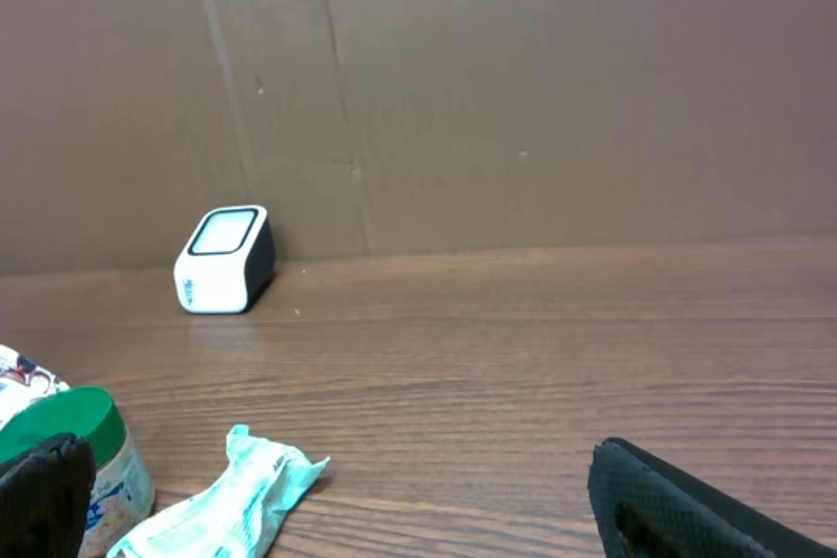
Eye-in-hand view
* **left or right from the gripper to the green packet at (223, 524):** left
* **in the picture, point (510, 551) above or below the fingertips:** below
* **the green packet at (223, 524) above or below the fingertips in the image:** below
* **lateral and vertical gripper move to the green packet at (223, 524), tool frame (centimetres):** left by 7.2 and down by 16.8
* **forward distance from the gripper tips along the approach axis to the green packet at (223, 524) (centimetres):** 12.2
